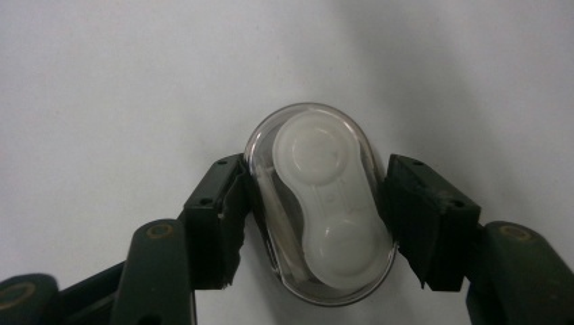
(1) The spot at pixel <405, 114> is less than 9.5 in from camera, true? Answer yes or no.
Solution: Yes.
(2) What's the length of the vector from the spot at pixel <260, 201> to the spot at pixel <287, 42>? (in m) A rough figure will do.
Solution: ~0.06 m.
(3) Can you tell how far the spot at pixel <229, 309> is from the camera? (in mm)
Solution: ~104 mm.
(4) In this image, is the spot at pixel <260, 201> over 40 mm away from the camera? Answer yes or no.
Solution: Yes.
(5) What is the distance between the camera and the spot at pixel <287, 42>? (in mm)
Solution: ~109 mm.
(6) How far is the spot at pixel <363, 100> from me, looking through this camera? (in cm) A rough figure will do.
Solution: ~11 cm.
